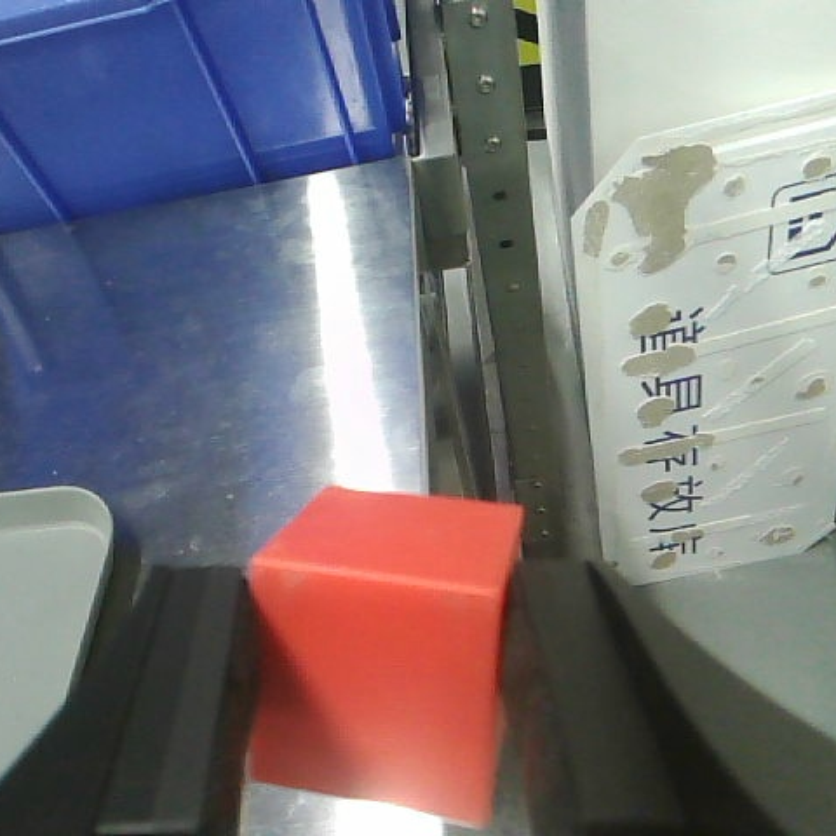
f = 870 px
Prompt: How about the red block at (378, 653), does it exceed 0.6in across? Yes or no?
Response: yes

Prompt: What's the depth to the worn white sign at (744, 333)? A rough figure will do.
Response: The depth is 35in.

